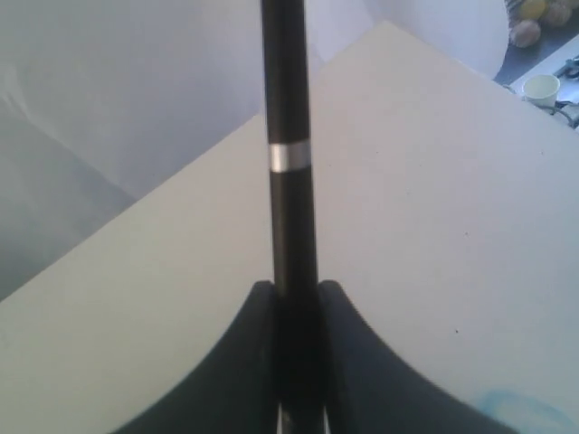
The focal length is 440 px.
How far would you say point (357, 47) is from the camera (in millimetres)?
390

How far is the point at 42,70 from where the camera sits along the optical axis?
0.377 m

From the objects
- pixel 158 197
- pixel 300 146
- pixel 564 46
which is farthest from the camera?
pixel 564 46

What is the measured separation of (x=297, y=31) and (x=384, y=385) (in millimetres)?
64

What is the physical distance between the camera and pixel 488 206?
0.864 ft

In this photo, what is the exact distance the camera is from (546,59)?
98.4 cm

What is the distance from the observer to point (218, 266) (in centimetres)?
32.2

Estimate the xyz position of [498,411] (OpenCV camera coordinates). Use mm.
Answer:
(97, 99, 207)

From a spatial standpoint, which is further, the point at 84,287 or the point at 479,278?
the point at 84,287

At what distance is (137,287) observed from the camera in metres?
0.344

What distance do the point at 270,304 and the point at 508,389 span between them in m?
0.166

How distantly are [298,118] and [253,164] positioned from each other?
278mm

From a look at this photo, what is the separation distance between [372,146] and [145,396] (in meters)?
0.228

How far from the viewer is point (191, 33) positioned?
0.408m

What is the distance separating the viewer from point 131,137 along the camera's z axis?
446 mm

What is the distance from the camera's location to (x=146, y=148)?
46.1cm

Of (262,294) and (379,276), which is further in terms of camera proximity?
(379,276)

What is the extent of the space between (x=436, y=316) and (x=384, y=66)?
8.26 inches

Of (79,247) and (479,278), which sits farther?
(79,247)

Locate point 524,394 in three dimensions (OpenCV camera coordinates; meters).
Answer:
(0.109, 0.091, 0.207)

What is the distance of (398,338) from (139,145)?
325 millimetres

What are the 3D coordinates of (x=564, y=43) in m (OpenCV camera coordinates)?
(0.607, -0.338, 0.986)

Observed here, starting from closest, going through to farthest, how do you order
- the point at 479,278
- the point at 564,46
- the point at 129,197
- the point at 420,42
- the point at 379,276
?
the point at 479,278 → the point at 379,276 → the point at 420,42 → the point at 129,197 → the point at 564,46
